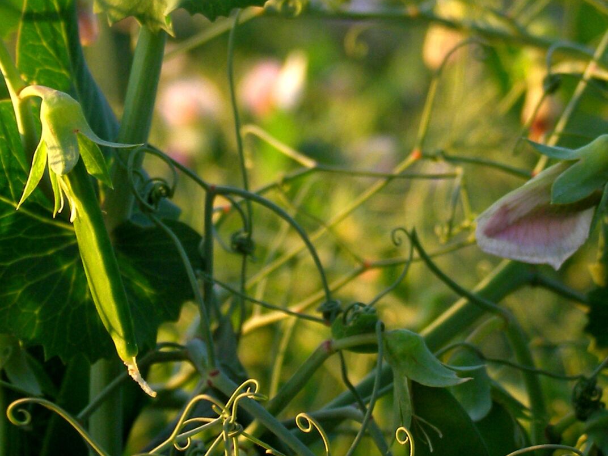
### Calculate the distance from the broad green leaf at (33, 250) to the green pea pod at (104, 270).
2.6 cm

